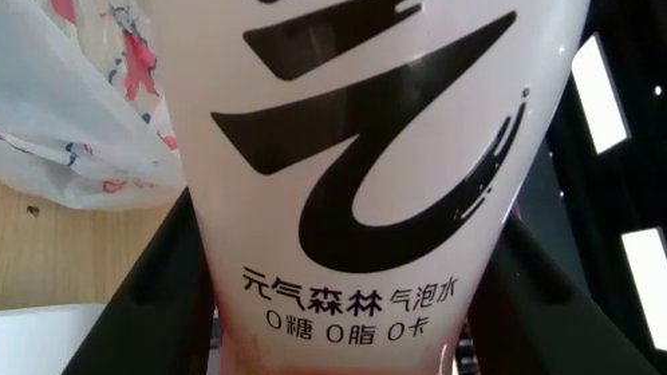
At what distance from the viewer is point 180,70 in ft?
0.21

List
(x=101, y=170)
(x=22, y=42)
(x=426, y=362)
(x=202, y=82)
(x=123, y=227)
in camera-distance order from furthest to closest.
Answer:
(x=123, y=227) → (x=101, y=170) → (x=22, y=42) → (x=426, y=362) → (x=202, y=82)

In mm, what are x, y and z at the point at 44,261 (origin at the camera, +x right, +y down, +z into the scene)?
(-114, 30, 166)

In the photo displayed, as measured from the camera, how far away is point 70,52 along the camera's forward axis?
0.482ft

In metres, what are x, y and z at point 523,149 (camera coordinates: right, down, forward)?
(0.029, -0.006, 0.070)

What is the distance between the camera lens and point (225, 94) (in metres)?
0.06

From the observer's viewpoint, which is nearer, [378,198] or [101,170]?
[378,198]

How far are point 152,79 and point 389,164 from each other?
273 mm

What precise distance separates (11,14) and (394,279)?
14.0 cm

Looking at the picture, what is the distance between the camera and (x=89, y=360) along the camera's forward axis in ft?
0.22

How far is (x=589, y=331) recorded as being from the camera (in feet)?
0.25

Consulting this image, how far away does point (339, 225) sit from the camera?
67 mm

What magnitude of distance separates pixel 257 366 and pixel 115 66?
0.23m

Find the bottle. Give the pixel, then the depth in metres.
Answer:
[346,152], 0.062 metres

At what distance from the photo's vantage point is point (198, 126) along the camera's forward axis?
0.216 feet

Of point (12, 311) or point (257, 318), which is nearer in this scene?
point (257, 318)

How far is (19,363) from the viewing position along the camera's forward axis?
10.2 centimetres
